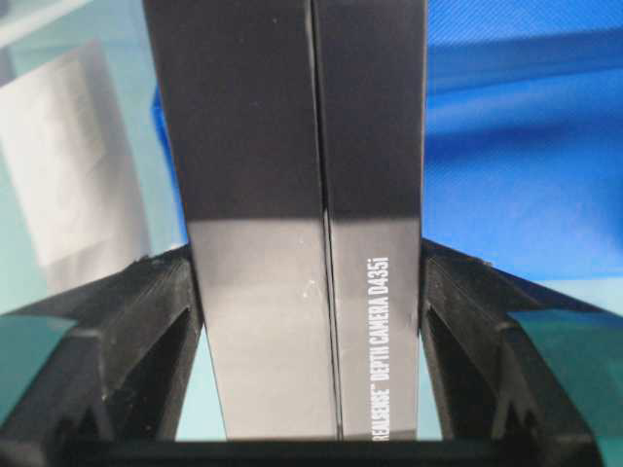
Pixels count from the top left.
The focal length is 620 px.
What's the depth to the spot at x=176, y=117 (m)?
The spot at x=176, y=117 sits about 0.120 m away.
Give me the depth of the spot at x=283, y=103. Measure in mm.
119 mm.
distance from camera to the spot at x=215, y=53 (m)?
That's 0.114 m.
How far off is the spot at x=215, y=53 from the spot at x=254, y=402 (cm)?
It comes to 8.3 cm.
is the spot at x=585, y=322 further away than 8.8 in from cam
no
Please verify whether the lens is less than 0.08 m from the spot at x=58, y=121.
no
